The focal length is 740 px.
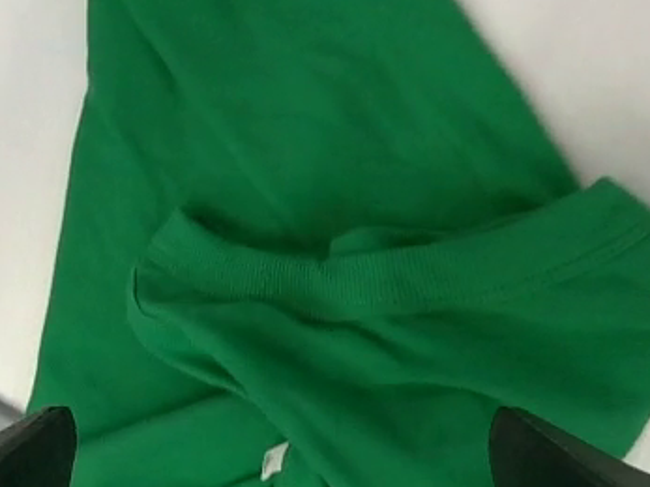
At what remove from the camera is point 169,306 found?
0.279 meters

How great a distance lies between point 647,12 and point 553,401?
0.143 metres

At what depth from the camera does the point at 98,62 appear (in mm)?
325

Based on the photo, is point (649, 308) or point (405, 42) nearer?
point (649, 308)

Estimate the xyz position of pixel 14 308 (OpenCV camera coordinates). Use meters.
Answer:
(-0.152, 0.031, 0.350)

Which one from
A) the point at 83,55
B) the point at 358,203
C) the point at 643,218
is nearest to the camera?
the point at 643,218

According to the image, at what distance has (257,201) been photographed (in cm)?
30.3

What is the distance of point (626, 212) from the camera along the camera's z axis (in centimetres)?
24.4

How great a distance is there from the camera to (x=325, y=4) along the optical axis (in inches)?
11.84

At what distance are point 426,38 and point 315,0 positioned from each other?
4.7 centimetres

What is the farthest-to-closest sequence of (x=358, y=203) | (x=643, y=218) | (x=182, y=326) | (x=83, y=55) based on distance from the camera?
(x=83, y=55) → (x=358, y=203) → (x=182, y=326) → (x=643, y=218)

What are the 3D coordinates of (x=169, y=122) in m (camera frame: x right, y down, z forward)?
(-0.066, -0.050, 0.315)

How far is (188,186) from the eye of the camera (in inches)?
12.27

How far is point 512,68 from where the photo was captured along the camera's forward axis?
288 mm

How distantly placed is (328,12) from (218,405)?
16.1 centimetres

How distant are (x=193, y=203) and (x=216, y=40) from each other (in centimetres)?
6.6

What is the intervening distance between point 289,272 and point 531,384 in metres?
0.095

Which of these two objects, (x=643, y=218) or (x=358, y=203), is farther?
(x=358, y=203)

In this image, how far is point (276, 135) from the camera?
0.301 meters

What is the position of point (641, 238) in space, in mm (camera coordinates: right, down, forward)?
(101, -1, 241)

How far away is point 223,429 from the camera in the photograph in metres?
0.286

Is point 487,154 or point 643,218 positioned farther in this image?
point 487,154

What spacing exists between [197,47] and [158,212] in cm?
6.9
